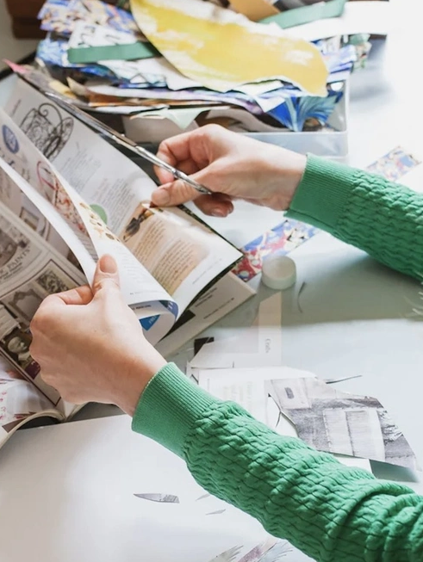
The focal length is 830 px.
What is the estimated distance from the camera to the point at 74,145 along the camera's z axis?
36.5 inches

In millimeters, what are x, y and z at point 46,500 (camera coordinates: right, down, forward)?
(-136, 182, 681)

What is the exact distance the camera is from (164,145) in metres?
0.91

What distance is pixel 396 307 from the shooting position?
816mm

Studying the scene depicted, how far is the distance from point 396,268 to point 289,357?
0.15 metres

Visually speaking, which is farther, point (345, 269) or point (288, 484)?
point (345, 269)

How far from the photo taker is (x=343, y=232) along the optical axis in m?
0.85

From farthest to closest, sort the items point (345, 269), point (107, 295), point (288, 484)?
1. point (345, 269)
2. point (107, 295)
3. point (288, 484)

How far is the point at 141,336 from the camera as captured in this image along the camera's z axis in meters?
0.71

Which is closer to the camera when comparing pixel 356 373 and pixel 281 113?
pixel 356 373

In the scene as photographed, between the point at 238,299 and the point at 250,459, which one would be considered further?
the point at 238,299

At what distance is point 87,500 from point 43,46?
0.61 m

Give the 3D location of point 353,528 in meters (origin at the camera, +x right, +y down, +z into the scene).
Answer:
(0.10, 0.17, 0.58)

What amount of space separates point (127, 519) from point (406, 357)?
0.29 meters

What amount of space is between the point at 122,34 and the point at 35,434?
0.56 m

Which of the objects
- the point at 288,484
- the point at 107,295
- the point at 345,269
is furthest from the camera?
the point at 345,269

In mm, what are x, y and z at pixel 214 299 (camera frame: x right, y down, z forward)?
(3, 19, 835)

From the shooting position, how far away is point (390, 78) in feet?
3.49

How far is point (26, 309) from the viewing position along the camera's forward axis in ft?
2.60

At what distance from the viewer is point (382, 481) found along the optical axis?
0.61m

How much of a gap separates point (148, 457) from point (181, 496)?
0.16 feet

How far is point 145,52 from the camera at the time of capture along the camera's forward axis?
40.9 inches

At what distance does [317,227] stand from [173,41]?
1.11ft
